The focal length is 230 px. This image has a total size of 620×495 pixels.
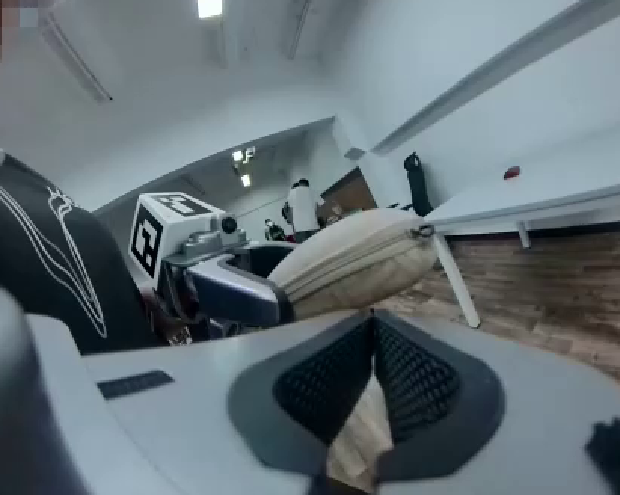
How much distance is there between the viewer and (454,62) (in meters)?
0.937

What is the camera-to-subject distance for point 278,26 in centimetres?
161.2

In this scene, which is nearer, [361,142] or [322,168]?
[361,142]

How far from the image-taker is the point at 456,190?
1588 mm

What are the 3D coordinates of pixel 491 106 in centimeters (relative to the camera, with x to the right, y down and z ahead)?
(111.2, -86.4, 94.5)

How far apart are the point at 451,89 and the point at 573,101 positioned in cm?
80.9

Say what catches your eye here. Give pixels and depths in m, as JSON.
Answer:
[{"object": "pouch", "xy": [346, 255], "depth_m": 0.136}]

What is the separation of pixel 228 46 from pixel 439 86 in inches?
72.71

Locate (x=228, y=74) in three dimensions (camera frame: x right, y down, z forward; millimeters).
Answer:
(-936, -1662, 1935)

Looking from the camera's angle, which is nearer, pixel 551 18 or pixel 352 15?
pixel 551 18

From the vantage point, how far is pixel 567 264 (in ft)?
2.667

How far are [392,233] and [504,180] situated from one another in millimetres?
1084

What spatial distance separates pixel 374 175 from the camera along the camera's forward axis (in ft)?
8.222

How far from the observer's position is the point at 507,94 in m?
0.803

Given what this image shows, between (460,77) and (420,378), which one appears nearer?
(420,378)

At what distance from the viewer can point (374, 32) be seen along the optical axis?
129.5 cm

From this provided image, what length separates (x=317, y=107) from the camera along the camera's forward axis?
85.78 inches

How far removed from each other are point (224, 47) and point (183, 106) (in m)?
0.676
